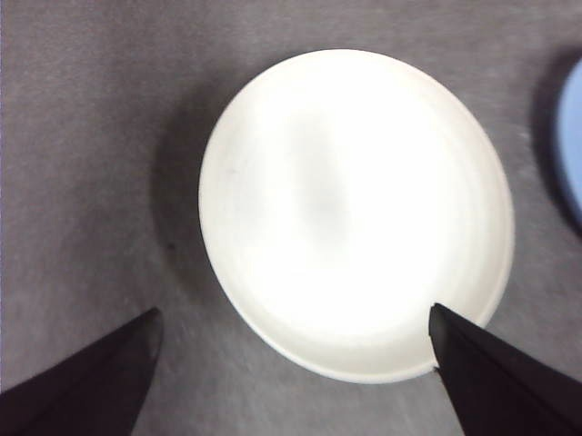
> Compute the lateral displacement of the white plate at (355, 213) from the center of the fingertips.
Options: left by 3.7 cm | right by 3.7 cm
right by 3.7 cm
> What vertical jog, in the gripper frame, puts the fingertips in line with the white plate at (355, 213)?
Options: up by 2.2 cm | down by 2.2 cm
down by 2.2 cm
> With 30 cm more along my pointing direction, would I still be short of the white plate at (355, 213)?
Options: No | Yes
No
